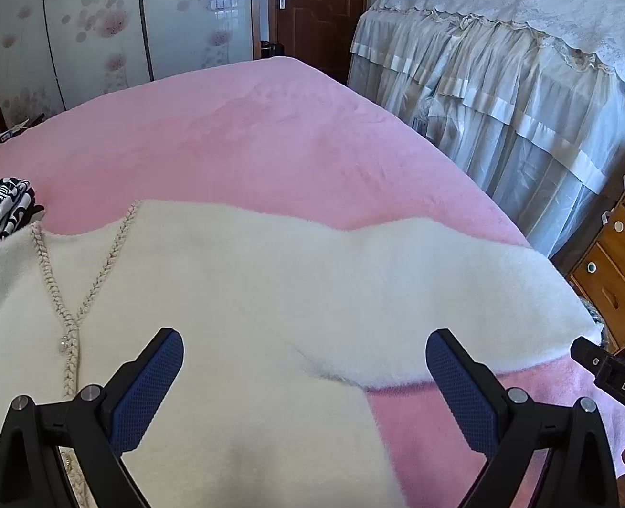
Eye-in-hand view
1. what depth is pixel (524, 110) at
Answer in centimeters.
around 63 centimeters
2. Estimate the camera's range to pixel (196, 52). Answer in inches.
around 57 inches
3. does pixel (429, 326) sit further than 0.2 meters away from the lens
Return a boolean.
true
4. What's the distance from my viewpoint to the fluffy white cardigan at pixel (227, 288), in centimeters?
around 28 centimeters
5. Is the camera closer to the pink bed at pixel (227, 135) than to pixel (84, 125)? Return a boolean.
true
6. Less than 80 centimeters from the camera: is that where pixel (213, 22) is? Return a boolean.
false
